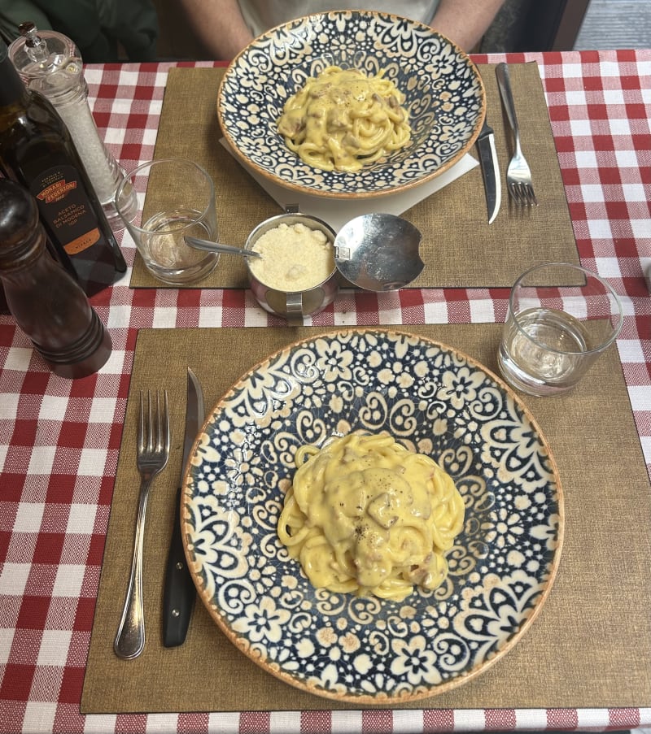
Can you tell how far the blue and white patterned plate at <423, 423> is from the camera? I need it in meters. Around 0.768 meters
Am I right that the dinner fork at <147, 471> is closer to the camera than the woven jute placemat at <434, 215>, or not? Yes
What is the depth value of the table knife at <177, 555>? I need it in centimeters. Around 73.0 centimeters
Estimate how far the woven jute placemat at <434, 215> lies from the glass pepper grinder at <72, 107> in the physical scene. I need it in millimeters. Around 328 millimeters
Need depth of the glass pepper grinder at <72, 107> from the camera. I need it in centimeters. Around 81.8 centimeters
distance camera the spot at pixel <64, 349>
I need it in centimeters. Around 78.9 centimeters
